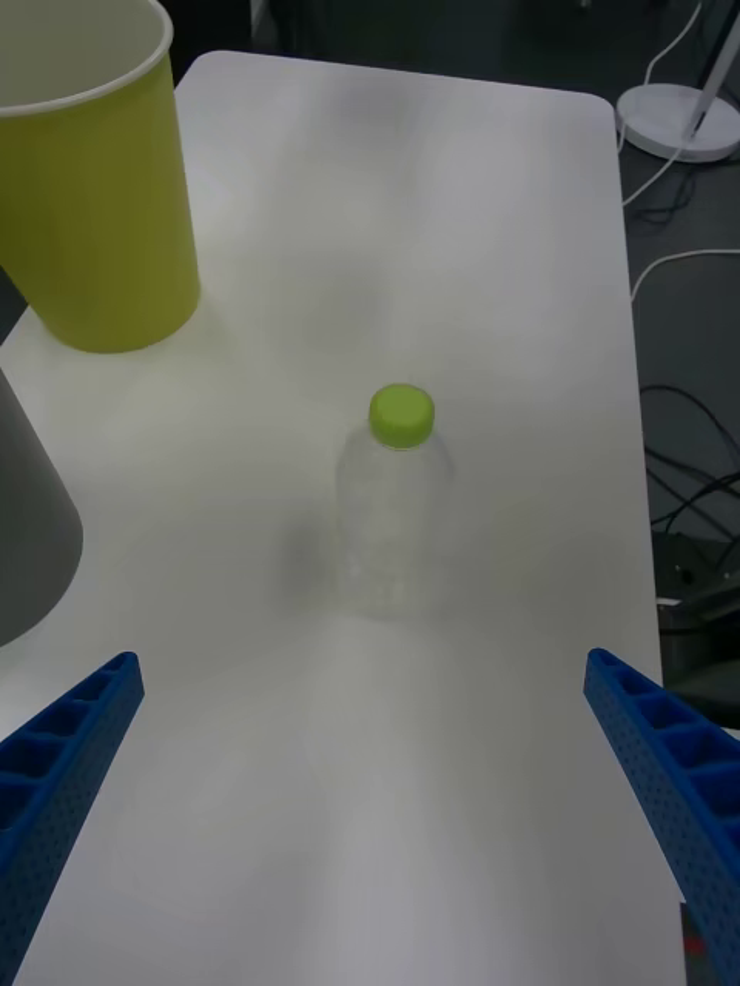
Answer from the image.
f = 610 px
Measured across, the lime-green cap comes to 0.030 m.
